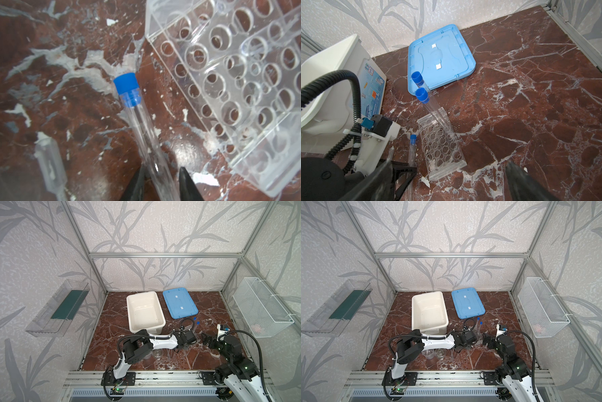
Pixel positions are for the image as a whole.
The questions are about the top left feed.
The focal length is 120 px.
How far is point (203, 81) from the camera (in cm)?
10.3
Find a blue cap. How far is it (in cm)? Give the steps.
Location: (126, 83)
Edges: (118, 94), (138, 86)
Span in the image = sqrt((138 - 118)^2 + (94 - 86)^2) = 22 px
True span: about 1.6 cm
Depth = focal length * true span / span in the image = 120 * 1.6 / 22 = 8.7 cm
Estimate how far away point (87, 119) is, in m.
0.090
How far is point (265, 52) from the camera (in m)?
0.115
